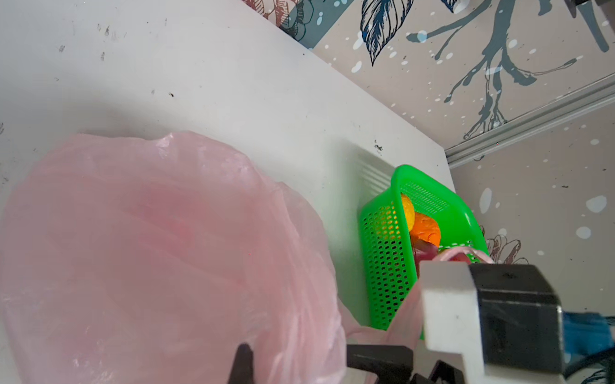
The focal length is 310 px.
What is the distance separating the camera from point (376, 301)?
481mm

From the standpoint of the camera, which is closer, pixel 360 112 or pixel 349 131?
pixel 349 131

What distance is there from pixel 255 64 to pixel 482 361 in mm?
473

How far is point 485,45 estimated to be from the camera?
2.341ft

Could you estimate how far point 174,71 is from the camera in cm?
37.9

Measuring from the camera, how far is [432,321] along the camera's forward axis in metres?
0.143

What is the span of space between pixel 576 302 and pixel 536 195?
226mm

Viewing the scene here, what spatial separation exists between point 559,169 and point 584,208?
0.317ft

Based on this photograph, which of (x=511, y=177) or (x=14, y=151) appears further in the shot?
(x=511, y=177)

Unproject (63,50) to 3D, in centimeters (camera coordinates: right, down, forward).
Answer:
(-25.7, -14.0, 28.3)

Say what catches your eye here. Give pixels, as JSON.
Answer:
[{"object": "green mesh basket", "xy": [381, 256]}]

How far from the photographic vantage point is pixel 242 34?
0.507 metres

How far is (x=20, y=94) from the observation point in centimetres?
24.4

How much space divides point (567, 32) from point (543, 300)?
77.6cm

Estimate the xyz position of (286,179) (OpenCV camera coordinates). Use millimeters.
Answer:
(-34, -18, 465)

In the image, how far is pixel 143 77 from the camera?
34.4cm

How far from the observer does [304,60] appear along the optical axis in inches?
24.41

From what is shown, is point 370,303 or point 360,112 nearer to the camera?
point 370,303
